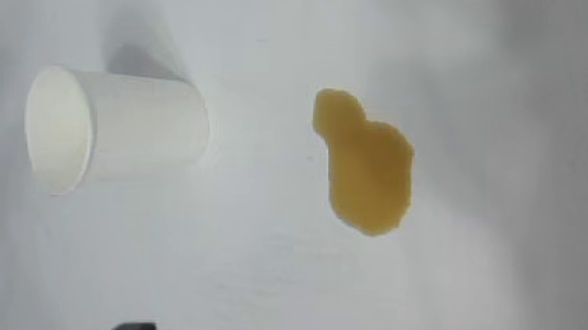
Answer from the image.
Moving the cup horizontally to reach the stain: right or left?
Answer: right
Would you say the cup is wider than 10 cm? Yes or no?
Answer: no
